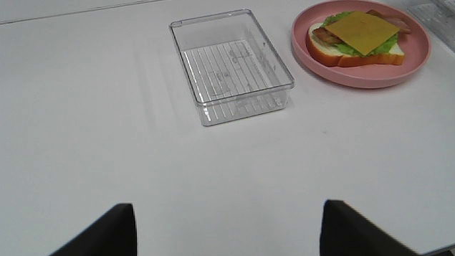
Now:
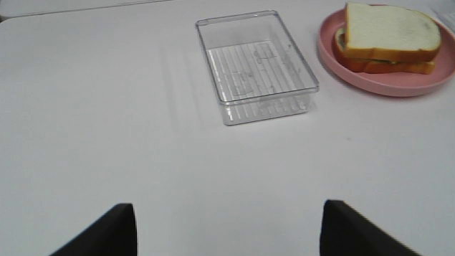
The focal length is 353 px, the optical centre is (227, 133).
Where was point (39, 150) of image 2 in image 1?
[14, 162]
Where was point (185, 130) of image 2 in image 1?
[164, 133]
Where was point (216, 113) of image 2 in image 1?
[194, 114]
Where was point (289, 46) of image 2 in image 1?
[264, 44]
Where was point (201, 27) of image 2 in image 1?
[175, 29]
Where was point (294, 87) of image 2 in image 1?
[270, 84]
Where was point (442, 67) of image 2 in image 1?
[412, 57]
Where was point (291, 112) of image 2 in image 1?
[268, 109]
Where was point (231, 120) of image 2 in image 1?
[209, 120]
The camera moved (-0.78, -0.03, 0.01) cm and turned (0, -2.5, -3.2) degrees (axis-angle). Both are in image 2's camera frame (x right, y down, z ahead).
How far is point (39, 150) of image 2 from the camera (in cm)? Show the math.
Match in image 1: (14, 162)
Lens distortion: small
Corrected for the turn = (14, 162) rotated by (0, 2.5, 3.2) degrees = (33, 150)
Disparity in x = 33 − 39 = -6 px, too small to triangulate
Depth ≈ 44.7 cm
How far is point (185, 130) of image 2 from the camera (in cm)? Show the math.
Match in image 1: (164, 133)
Lens distortion: small
Corrected for the turn = (164, 133) rotated by (0, 2.5, 3.2) degrees = (180, 130)
Disparity in x = 180 − 185 = -5 px, too small to triangulate
Depth ≈ 47.0 cm
